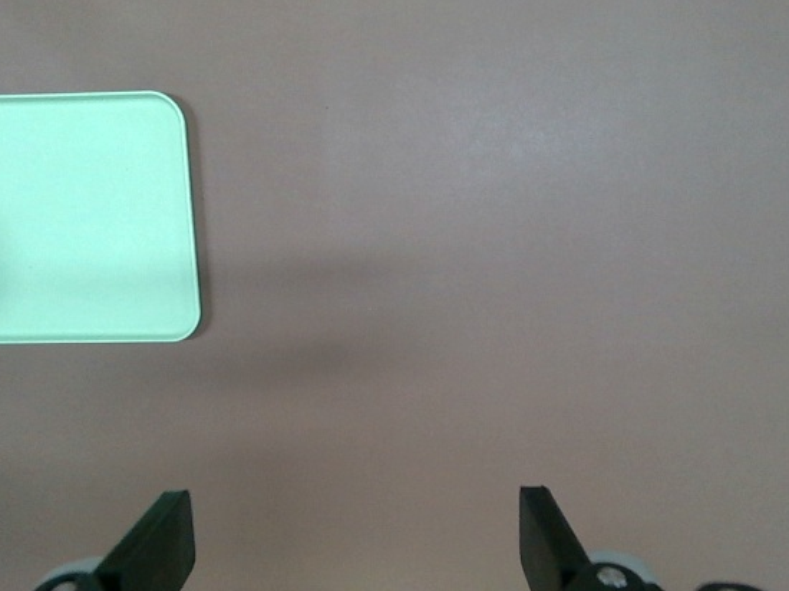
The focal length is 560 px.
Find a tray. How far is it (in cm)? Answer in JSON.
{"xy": [63, 241], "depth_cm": 60.2}
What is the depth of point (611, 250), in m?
0.585
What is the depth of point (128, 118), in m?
0.575
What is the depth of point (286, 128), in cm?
57.4
